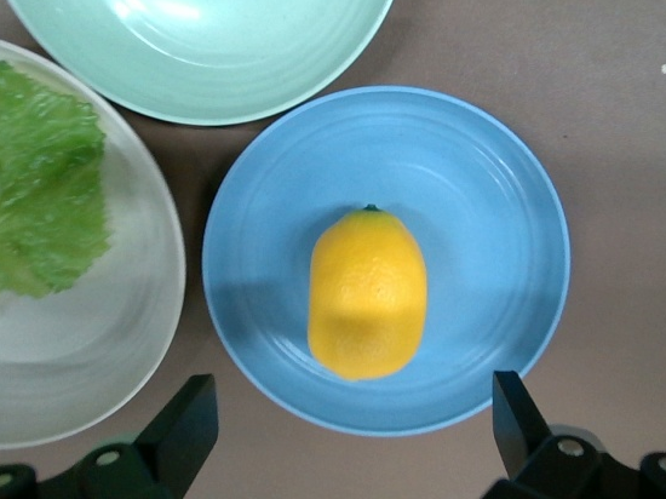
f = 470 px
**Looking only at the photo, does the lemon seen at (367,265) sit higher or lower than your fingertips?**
higher

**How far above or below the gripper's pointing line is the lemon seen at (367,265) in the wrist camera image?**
up: 0.028 metres

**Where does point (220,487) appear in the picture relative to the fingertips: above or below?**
below

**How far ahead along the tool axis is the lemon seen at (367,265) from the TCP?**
about 0.056 metres

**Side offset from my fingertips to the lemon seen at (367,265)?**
right: 0.003 metres

